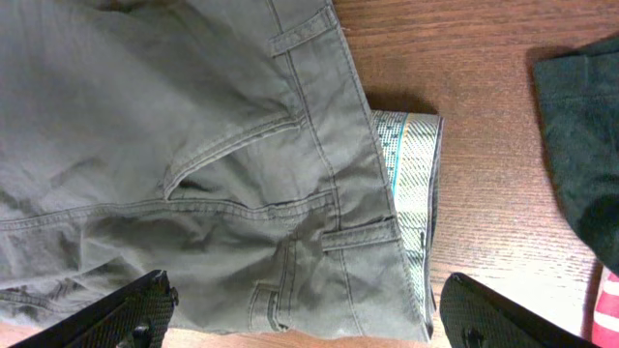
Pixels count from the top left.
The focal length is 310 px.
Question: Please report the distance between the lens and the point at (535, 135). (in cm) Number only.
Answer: 19.1

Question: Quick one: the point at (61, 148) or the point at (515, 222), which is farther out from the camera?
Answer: point at (61, 148)

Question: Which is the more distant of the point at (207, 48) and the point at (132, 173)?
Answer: point at (132, 173)

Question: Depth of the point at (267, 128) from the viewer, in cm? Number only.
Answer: 19.8

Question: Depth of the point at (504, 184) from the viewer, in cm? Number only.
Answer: 20.1

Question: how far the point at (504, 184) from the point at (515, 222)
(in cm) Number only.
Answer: 2.7

